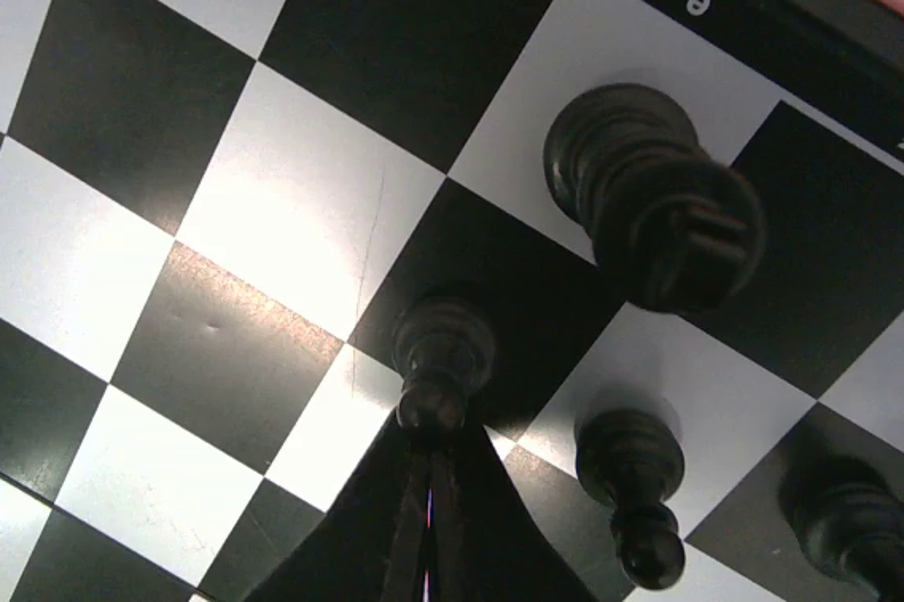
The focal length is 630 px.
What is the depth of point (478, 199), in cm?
8.9
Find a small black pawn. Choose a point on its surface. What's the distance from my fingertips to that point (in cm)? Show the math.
Where the fingertips would meet: pixel (437, 439), depth ≈ 9.5 cm
Small black pawn: pixel (629, 462), depth ≈ 8.8 cm
Forward = object depth − fingertip depth = 8.8 − 9.5 = -0.7 cm
Right of the fingertips ≈ 2.7 cm
Down from the fingertips ≈ 0.1 cm
Distance = √(forward² + right² + down²) = √((-0.7)² + 2.7² + 0.1²) = 2.8 cm
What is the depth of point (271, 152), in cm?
9.2
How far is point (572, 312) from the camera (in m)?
0.092
